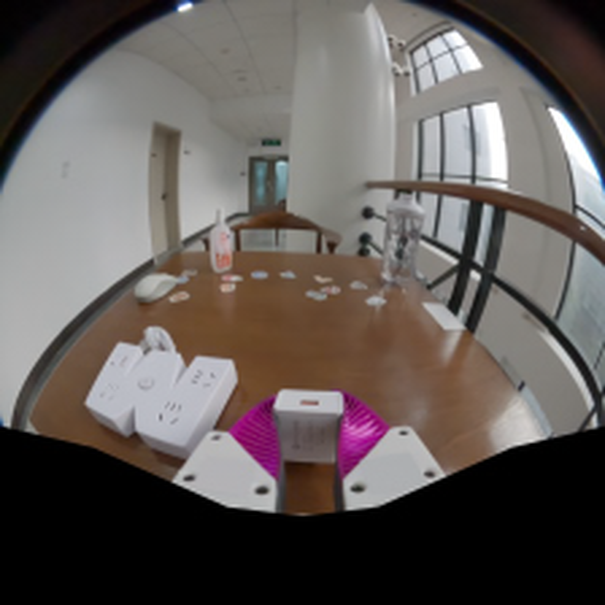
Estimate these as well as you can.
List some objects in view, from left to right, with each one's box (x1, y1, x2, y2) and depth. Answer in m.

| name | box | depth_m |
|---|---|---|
| white power strip | [86, 343, 238, 459] | 0.173 |
| white computer mouse | [135, 273, 178, 302] | 0.388 |
| white power strip | [173, 432, 278, 513] | 0.069 |
| white bottle | [211, 208, 232, 273] | 0.500 |
| wooden chair | [230, 211, 340, 254] | 1.182 |
| white power strip | [343, 427, 446, 510] | 0.067 |
| clear plastic bottle | [381, 192, 424, 286] | 0.444 |
| white card | [424, 302, 465, 330] | 0.408 |

